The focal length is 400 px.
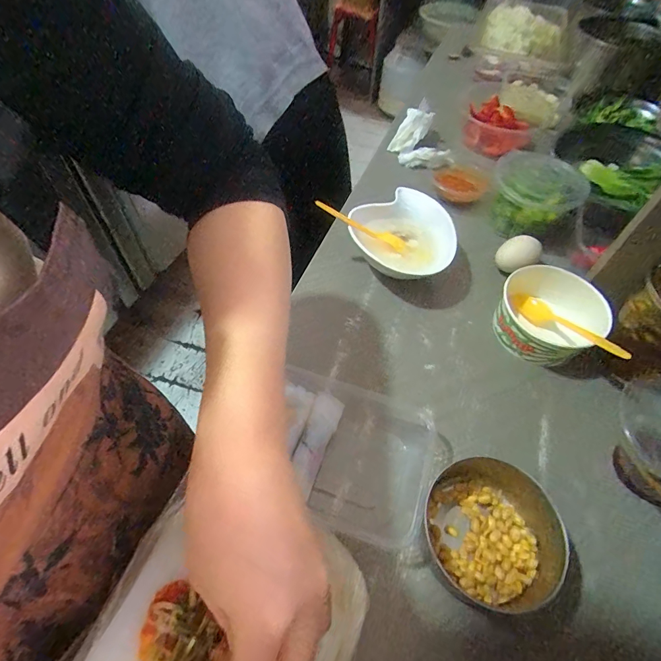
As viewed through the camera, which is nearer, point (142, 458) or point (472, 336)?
point (142, 458)

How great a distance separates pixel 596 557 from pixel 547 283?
0.26 meters

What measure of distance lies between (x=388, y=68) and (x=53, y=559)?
2.08 meters

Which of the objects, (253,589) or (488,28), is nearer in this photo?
(253,589)

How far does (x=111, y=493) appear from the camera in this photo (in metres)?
0.31

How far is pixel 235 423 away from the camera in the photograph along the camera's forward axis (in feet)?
0.65

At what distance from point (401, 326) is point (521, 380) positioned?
134 millimetres

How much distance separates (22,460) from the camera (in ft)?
0.55

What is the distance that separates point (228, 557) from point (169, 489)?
0.800 ft

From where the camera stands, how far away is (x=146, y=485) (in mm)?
355

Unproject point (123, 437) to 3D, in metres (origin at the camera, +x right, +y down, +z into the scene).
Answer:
(-0.177, 0.091, 0.340)

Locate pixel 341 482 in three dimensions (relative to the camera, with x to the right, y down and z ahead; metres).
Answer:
(0.009, 0.129, 0.339)

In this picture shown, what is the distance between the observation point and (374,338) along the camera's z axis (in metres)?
0.43

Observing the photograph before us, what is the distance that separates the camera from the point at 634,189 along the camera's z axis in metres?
0.58

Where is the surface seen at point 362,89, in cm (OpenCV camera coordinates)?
(17.9, -134.6, 222.4)

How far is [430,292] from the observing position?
1.564ft

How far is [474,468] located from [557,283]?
230mm

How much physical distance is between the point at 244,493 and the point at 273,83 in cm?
68.8

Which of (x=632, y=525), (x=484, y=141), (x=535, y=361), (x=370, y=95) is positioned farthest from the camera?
(x=370, y=95)

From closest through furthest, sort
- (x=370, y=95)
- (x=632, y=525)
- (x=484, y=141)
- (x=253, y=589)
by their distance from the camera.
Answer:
1. (x=253, y=589)
2. (x=632, y=525)
3. (x=484, y=141)
4. (x=370, y=95)

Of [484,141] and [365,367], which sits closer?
[365,367]

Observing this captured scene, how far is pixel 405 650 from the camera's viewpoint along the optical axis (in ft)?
0.92

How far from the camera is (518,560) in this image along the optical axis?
1.005 ft
